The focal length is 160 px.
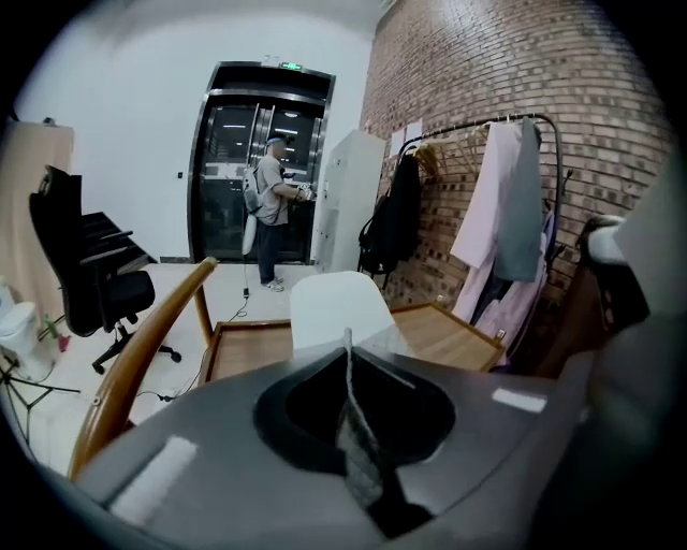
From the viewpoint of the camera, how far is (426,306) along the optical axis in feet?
1.73

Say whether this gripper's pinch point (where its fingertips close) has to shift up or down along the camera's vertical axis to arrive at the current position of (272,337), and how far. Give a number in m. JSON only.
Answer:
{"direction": "down", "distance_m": 0.078}

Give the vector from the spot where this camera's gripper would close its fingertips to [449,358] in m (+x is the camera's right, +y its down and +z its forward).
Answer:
(0.227, 0.142, 0.189)

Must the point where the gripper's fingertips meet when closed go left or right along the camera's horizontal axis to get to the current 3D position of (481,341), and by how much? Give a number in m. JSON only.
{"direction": "right", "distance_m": 0.375}

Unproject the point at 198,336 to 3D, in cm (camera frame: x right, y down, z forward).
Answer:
(-109.2, 49.4, 92.1)

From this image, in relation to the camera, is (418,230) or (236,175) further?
(236,175)

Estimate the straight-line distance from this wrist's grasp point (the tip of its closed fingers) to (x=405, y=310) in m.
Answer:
0.42

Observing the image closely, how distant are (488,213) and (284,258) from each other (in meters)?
2.62

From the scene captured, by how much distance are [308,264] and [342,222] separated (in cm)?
122.1

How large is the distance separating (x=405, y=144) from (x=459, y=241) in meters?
1.00

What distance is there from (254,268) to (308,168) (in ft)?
5.70

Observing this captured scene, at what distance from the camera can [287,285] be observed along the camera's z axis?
1.92 meters

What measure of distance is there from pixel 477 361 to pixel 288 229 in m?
2.62

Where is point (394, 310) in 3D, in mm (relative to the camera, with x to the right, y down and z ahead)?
(152, 121, 469)

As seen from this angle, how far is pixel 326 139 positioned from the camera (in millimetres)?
2055

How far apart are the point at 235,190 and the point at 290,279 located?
156.9cm

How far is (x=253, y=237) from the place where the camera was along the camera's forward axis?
1.50 m

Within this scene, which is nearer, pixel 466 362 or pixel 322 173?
pixel 466 362

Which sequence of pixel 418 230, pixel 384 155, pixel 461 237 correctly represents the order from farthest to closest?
1. pixel 384 155
2. pixel 418 230
3. pixel 461 237

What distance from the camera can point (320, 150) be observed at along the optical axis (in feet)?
6.93

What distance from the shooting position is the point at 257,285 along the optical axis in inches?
69.96

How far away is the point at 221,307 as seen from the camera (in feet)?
4.19

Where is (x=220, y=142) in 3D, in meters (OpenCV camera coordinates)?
(-1.772, -1.853, 1.613)

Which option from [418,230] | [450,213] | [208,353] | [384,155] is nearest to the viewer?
[208,353]

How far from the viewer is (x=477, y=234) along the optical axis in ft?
1.35

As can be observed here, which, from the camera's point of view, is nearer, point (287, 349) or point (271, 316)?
point (287, 349)

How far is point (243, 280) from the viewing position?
71.30 inches
